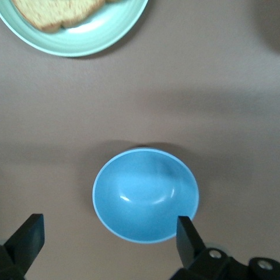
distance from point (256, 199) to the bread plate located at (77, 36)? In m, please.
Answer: ~0.344 metres
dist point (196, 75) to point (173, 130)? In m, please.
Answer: ~0.080 metres
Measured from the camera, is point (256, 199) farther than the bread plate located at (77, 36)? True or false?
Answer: True
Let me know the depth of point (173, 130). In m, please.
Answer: ~0.322 metres
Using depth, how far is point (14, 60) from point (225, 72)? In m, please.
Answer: ~0.280 metres
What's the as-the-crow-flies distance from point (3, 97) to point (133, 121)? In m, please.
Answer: ~0.187 metres
